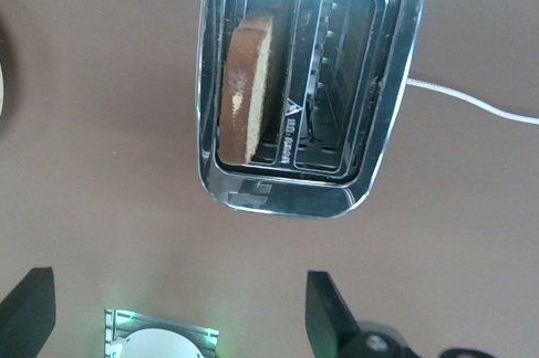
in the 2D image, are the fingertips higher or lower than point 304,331 higher
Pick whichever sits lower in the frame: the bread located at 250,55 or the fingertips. the fingertips
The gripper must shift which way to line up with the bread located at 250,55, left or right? right
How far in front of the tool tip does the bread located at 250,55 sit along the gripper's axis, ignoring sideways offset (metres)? 0.116 metres
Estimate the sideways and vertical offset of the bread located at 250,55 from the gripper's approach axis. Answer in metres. right: 0.035 metres, then up: 0.090 metres
